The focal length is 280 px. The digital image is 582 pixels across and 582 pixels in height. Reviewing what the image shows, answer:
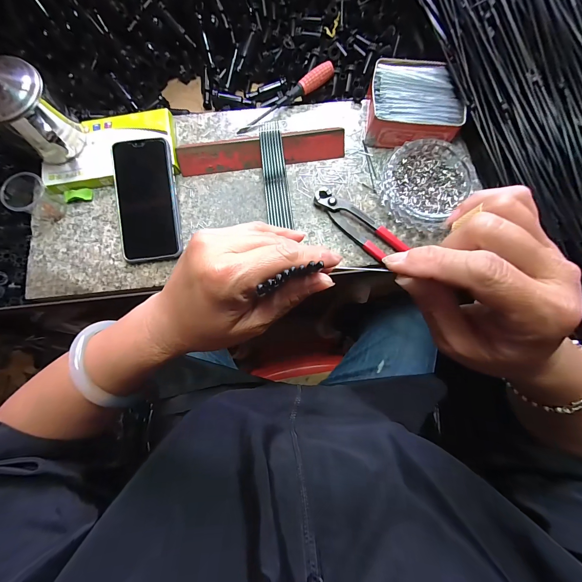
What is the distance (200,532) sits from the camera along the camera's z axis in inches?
7.48

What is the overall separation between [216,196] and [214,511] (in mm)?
351

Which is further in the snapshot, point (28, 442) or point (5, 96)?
point (5, 96)

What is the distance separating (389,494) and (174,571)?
0.159 meters

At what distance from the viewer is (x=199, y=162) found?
381 millimetres

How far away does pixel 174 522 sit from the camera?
0.193m

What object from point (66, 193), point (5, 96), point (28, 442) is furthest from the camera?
point (66, 193)

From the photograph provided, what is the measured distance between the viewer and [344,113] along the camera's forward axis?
1.382ft

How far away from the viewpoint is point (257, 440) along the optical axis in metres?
0.265

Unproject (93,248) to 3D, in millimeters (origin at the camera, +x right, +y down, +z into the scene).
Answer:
(-266, -57, 371)

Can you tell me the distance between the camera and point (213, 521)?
0.647ft

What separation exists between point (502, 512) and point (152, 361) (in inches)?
10.87

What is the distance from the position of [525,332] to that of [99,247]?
44.5 cm

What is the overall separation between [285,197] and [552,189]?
0.316 meters

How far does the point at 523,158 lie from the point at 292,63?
34.6cm

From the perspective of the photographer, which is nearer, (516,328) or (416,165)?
(516,328)

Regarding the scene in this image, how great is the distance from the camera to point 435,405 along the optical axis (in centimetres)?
46.6

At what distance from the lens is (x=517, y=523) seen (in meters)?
0.195

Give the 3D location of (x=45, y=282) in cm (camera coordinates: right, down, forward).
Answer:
(-32.4, -1.1, 36.3)

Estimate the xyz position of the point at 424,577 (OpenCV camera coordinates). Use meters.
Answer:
(0.082, 0.177, 0.170)

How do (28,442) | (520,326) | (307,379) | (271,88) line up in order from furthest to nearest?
(307,379) > (271,88) > (28,442) > (520,326)

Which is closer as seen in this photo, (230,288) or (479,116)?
(230,288)

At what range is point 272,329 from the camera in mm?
845
